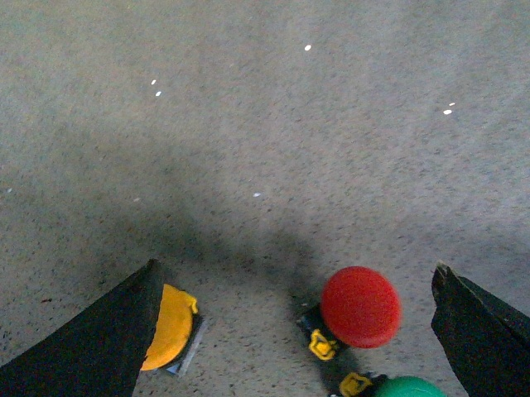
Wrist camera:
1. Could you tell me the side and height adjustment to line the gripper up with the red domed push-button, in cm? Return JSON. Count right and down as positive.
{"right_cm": 4, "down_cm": 5}
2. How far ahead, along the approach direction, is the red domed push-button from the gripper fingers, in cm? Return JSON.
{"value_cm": 3}
